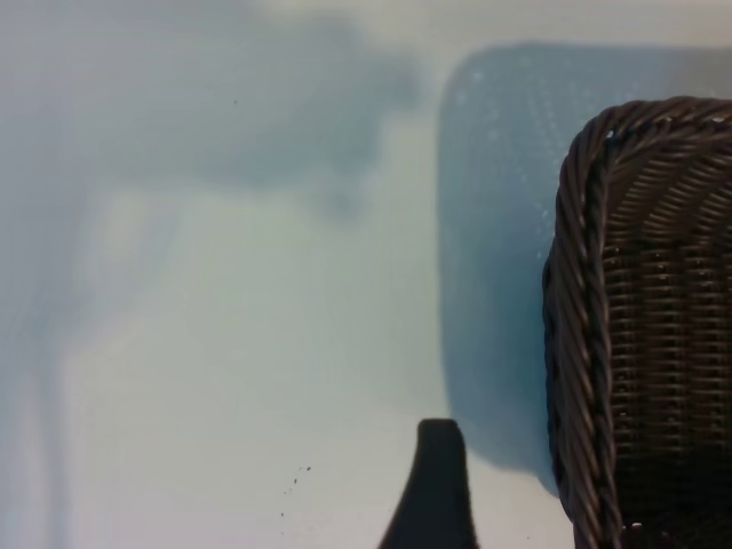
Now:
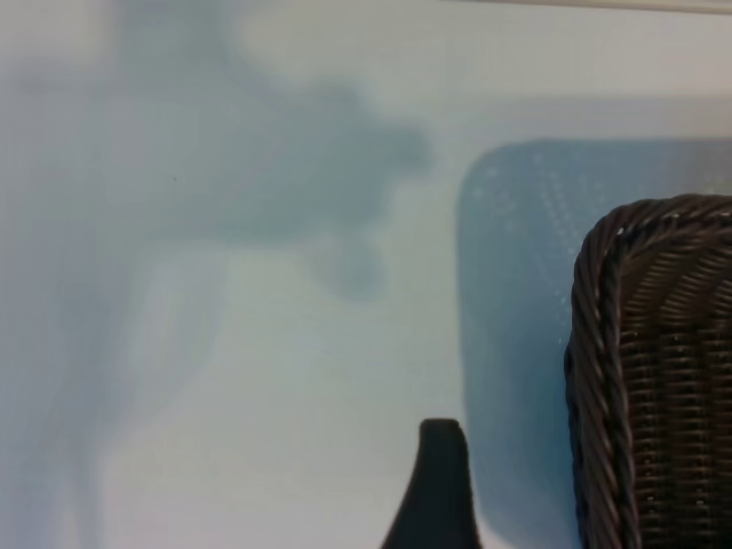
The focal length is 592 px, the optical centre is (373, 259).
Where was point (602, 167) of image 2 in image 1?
[591, 74]
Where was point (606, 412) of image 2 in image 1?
[586, 322]
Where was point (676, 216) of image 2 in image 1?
[669, 120]
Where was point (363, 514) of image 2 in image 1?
[332, 429]
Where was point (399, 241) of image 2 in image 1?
[374, 149]
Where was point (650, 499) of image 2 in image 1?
[622, 415]
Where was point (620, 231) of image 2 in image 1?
[610, 134]
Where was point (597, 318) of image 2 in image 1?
[582, 225]
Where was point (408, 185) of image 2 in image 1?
[384, 89]
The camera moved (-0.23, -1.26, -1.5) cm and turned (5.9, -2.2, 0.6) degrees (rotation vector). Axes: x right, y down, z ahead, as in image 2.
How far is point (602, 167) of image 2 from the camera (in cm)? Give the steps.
Same point in image 1: (591, 74)
Lens distortion: small
Corrected for the turn = (591, 74) rotated by (-5.9, 2.2, -0.6) degrees = (609, 135)
Shift in y = 135 - 167 = -32 px
Pixels from centre = 135 - 259 = -124 px
Depth = (focal length * move down - pixels from centre * move ahead) / shift = (592 * (-1.26) - (-124) * (-1.5)) / (-32) = (-745.92 - 186) / (-32) = -931.92 / (-32) = 29.1 cm
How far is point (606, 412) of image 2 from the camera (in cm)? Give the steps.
Same point in image 1: (586, 322)
Lens distortion: small
Corrected for the turn = (586, 322) rotated by (-5.9, 2.2, -0.6) degrees = (617, 384)
Shift in y = 384 - 412 = -28 px
Pixels from centre = 384 - 259 = 125 px
Depth = (focal length * move down - pixels from centre * move ahead) / shift = (592 * (-1.26) - 125 * (-1.5)) / (-28) = (-745.92 - (-187.5)) / (-28) = -558.42 / (-28) = 19.9 cm
